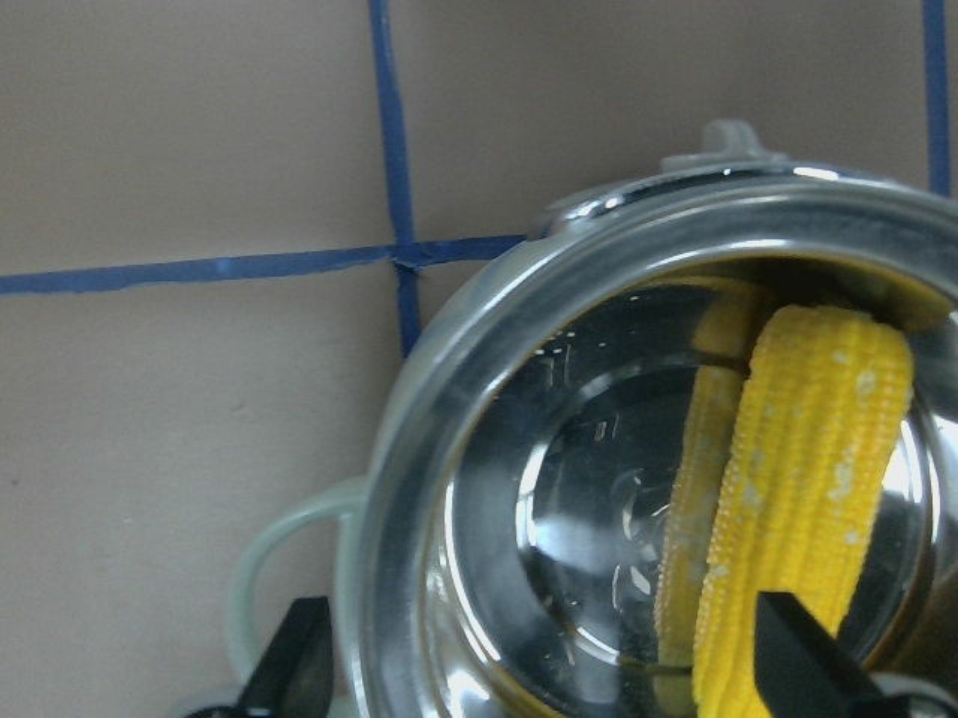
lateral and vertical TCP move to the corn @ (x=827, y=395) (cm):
right: 9.5 / up: 4.0
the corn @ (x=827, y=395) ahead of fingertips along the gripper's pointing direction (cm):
6.4
